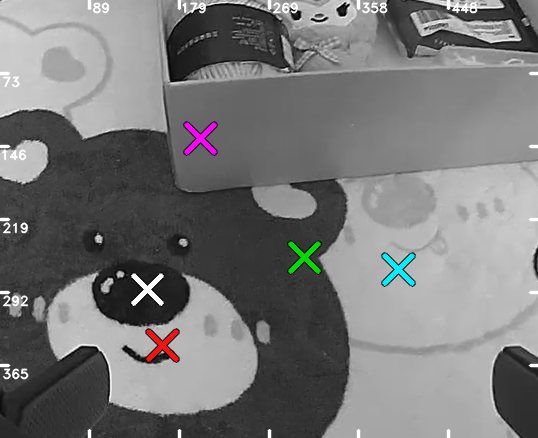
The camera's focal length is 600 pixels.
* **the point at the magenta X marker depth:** 31.0 cm
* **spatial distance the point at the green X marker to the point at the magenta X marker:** 9.5 cm
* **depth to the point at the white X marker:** 33.4 cm
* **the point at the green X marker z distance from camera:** 35.3 cm
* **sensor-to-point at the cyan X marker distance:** 35.6 cm
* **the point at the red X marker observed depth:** 32.1 cm
